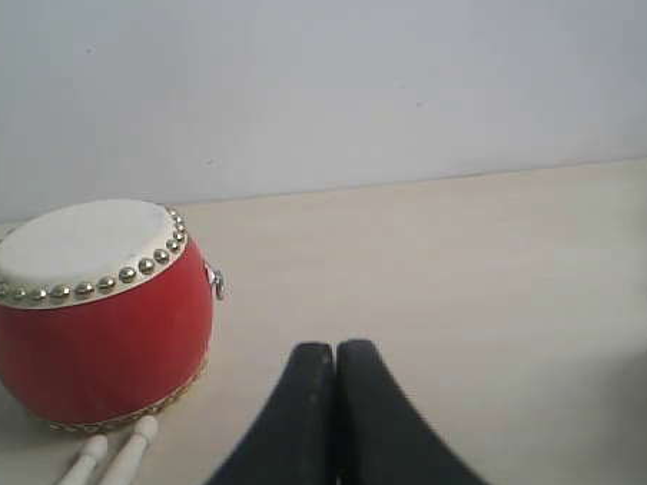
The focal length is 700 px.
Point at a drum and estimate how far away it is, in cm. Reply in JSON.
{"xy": [100, 289], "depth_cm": 36.4}
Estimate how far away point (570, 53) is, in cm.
62.8
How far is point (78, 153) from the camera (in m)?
0.642
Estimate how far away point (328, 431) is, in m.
0.092
